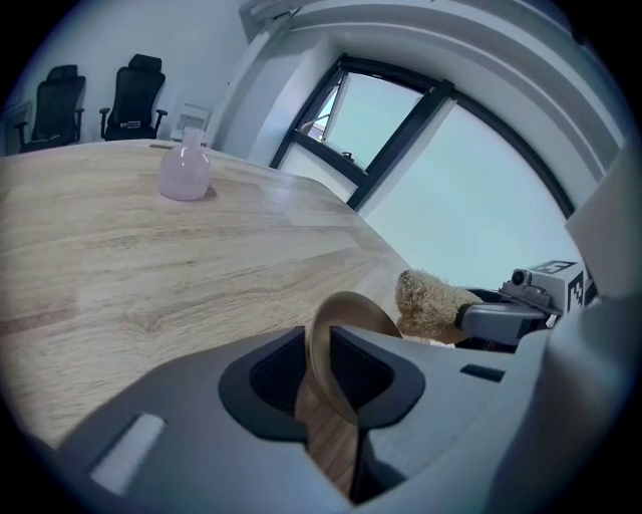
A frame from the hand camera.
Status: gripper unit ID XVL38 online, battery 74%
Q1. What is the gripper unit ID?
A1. The gripper unit ID is XVL38.

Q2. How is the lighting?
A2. Bright, with daylight from the window

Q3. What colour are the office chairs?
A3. Black

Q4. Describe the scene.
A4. A gripper holds a brown, curved, bowl-like object over a light wooden table, while a second gripper to the right holds a fuzzy tan item. A pale pink, flask-shaped vessel stands further back on the table. Two office chairs and a large window are in the background.

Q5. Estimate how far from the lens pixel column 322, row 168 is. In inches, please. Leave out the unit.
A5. 44.4

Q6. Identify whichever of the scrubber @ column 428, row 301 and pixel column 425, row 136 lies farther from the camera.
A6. pixel column 425, row 136

